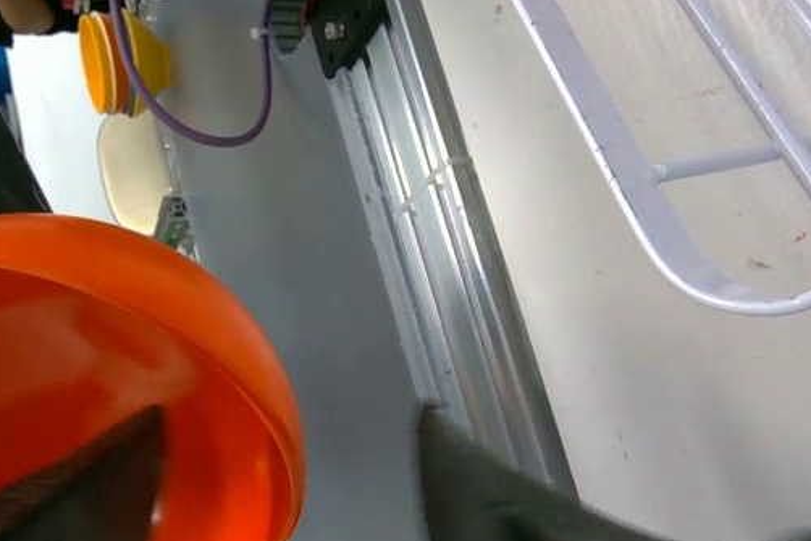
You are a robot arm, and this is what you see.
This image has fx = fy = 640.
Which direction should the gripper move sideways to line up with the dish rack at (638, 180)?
right

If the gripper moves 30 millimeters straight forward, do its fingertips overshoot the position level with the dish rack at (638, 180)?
Yes

